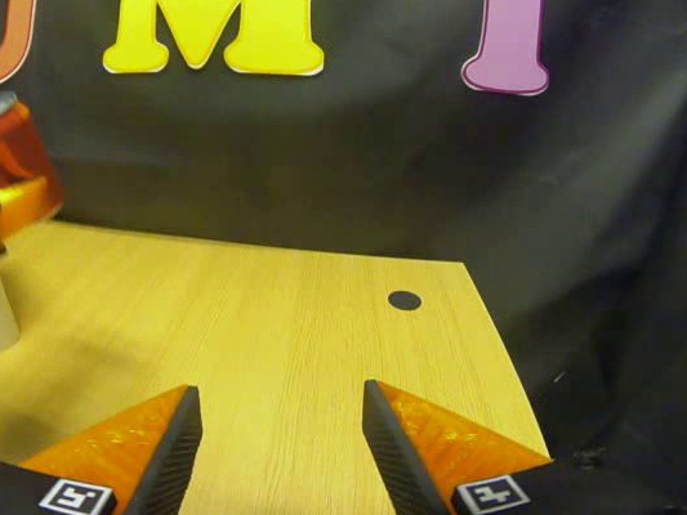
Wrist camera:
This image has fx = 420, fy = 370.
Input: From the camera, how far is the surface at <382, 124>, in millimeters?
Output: That's 599 millimeters.
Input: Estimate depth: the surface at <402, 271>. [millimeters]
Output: It's roughly 742 millimeters from the lens.
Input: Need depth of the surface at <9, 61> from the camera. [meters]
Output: Somewhere near 0.475 meters.
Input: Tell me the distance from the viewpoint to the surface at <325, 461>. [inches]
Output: The camera is 14.9 inches from the surface at <325, 461>.
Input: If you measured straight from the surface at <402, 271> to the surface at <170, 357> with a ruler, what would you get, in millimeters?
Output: That's roughly 433 millimeters.
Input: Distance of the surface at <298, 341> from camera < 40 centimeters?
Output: No
